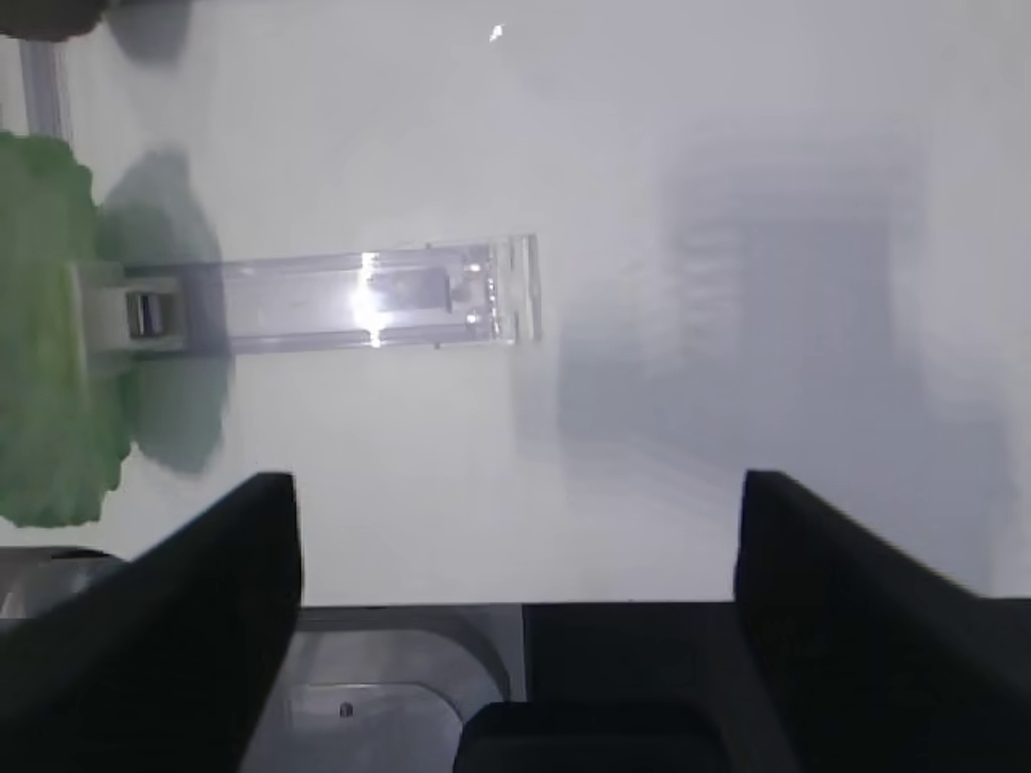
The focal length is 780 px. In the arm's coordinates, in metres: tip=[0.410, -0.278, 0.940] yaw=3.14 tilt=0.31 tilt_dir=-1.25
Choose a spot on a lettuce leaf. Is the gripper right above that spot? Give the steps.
Lettuce leaf: at (50, 322)
Going straight down, the gripper lands at: (560, 393)
Gap right in the image ≈ -0.147 m
Gap up in the image ≈ 0.026 m
Image right, in the arm's axes = (cos(yaw), sin(yaw)) = (cos(3.14), sin(3.14)) = (-1.000, 0.002)
Image up, in the arm's axes = (-sin(yaw), cos(yaw)) = (-0.002, -1.000)
Move = gap right · image right + gap up · image up = -0.147 · (-1.000, 0.002) + 0.026 · (-0.002, -1.000) = (0.147, -0.026) m
Target = tip + move = (0.410, -0.278) + (0.147, -0.026) = (0.557, -0.304) m
Length of the move = √(0.147² + (-0.026)²) = 0.149 m
Lined up (within 0.02 m)? 0.149 ≥ 0.02, so no
